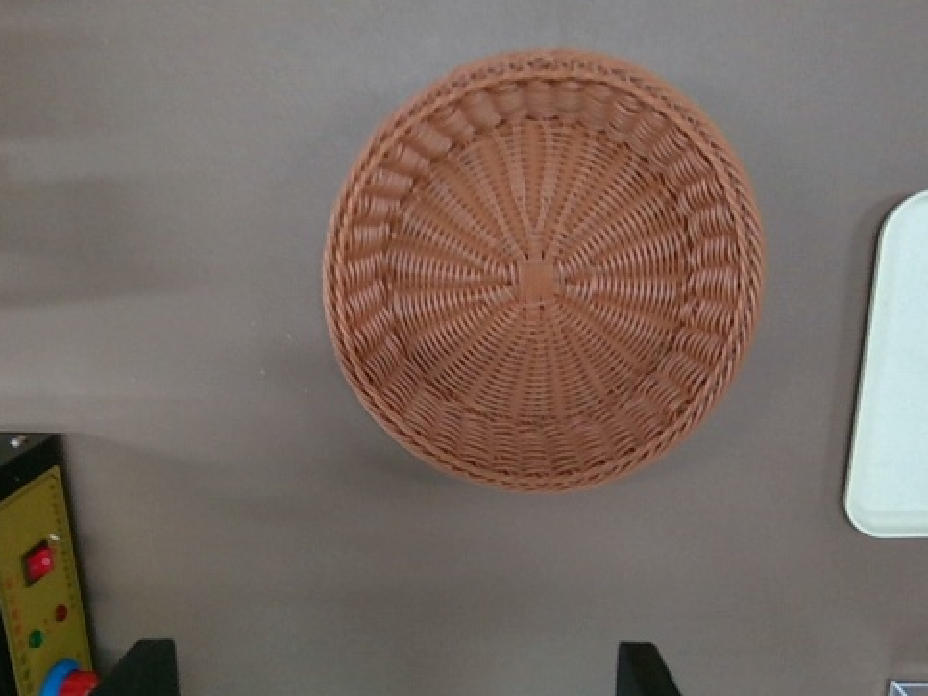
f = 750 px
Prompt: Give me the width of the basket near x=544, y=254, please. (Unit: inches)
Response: 11.3

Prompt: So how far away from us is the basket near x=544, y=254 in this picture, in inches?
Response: 20.8

